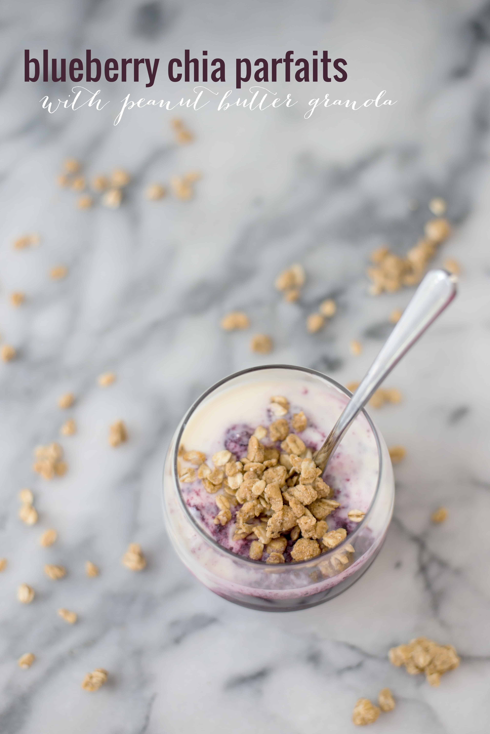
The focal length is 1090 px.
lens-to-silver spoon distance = 39.0 cm
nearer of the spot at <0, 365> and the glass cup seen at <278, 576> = the glass cup seen at <278, 576>
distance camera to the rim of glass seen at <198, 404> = 45.6 cm
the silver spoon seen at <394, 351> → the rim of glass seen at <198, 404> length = 10.0 cm
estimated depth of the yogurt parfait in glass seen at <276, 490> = 43.7 cm
